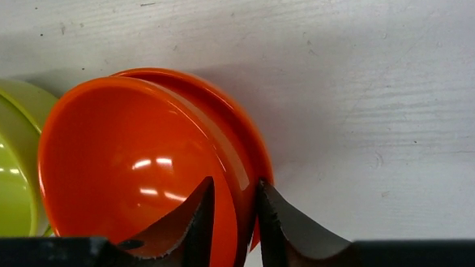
1. How far must I translate sideways so my jaws align with the green bowl located at (x=8, y=209)?
A: left: 152 millimeters B: right: 152 millimeters
A
2. How far away along the pointing direction is the green bowl located at (x=8, y=209) from the gripper fingertips?
15 millimeters
